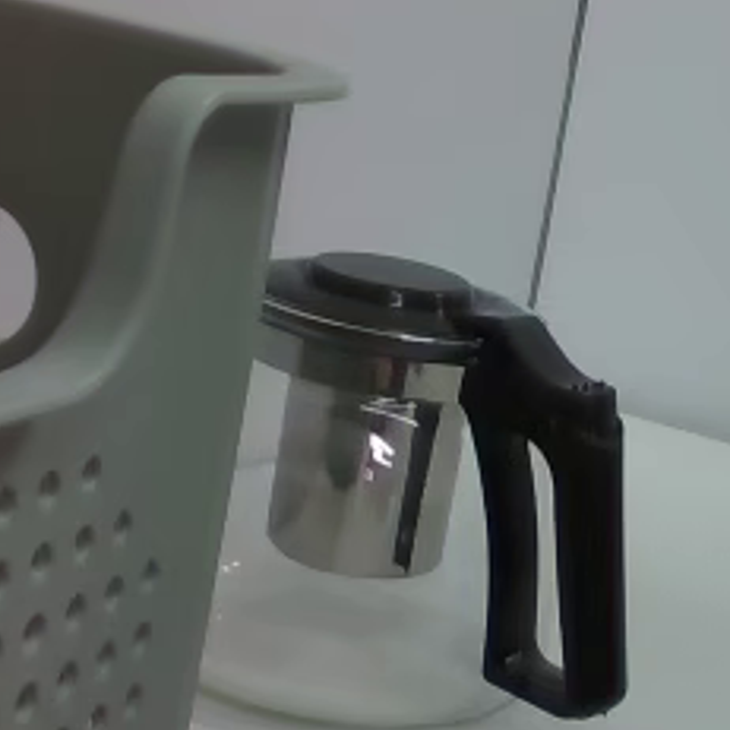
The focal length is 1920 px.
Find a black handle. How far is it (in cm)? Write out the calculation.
Position in the image: (526, 399)
Edges: (539, 319), (548, 708)
Size in the image = sqrt((548 - 539)^2 + (708 - 319)^2) = 389 px
Actual size: about 10.7 cm
Distance from the camera = focal length * actual size / size in the image = 1920 * 10.7 / 389 = 52.8 cm
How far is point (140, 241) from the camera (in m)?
0.248
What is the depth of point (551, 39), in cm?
91.9
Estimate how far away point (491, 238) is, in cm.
93.0
